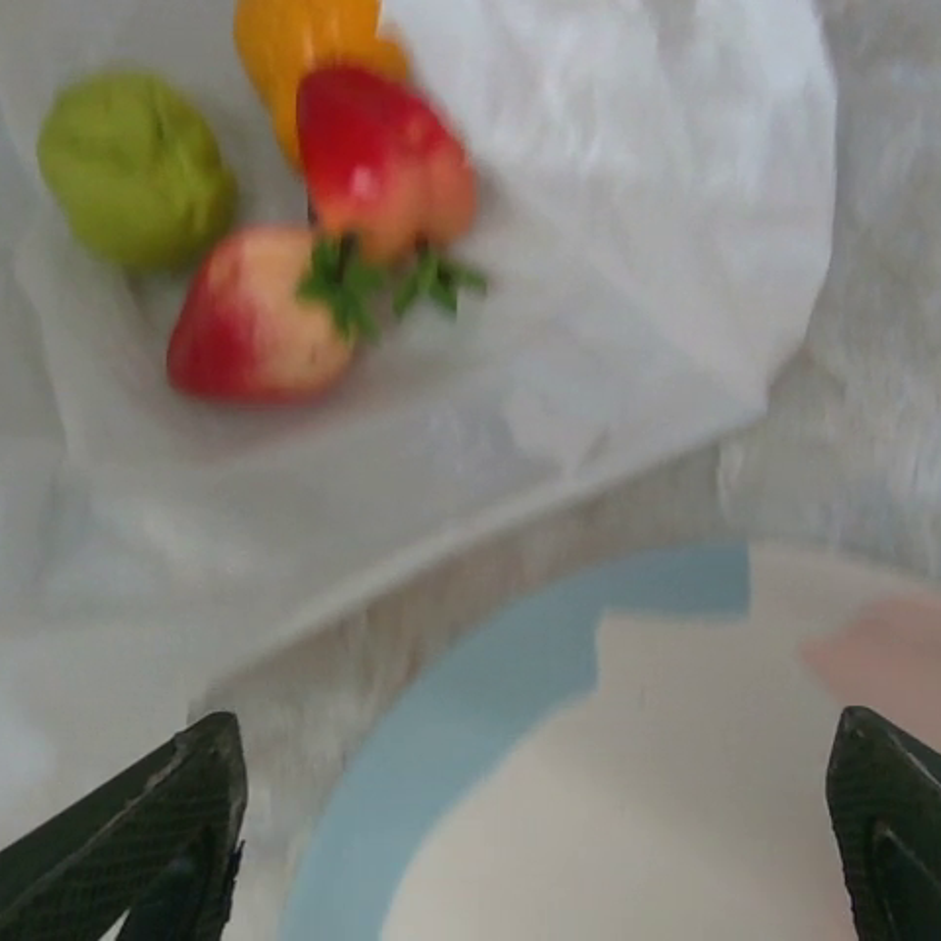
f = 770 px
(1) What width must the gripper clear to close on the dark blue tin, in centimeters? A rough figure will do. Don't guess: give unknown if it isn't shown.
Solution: unknown
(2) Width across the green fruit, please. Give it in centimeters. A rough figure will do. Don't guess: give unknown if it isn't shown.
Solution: 6 centimetres
